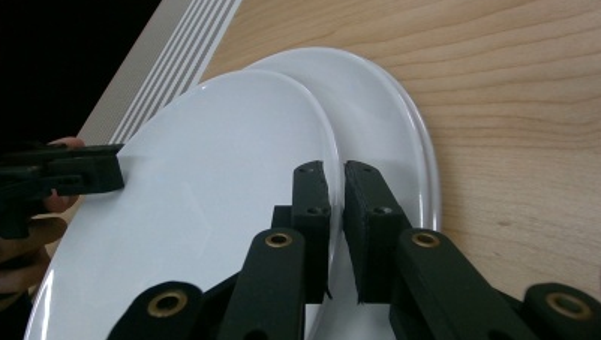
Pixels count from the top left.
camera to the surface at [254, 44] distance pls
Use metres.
approx. 0.272 metres
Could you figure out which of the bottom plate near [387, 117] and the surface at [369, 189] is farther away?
the bottom plate near [387, 117]
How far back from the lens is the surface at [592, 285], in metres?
approx. 0.084 metres
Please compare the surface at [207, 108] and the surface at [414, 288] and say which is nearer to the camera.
the surface at [414, 288]
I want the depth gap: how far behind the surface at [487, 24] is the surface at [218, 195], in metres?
approx. 0.044 metres
